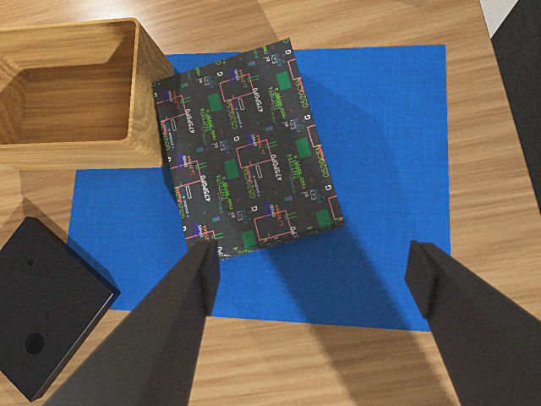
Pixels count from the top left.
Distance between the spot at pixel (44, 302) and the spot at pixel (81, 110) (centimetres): 21 centimeters
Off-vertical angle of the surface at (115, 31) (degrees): 0 degrees
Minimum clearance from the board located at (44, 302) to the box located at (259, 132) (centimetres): 10 centimeters
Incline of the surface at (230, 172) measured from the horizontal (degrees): 0 degrees
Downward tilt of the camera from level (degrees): 78 degrees
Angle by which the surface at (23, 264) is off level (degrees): 0 degrees
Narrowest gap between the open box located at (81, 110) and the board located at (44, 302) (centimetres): 5 centimeters
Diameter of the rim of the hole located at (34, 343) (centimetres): 2 centimeters
